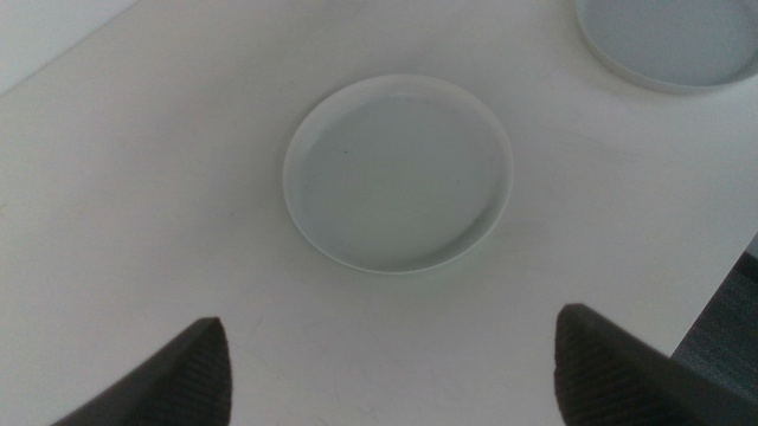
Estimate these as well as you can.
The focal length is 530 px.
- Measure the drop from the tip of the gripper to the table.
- Approximately 26.9 centimeters.
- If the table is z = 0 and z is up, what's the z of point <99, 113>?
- Approximately 0.0 centimeters.
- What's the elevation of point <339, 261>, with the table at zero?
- Approximately 1.7 centimeters.
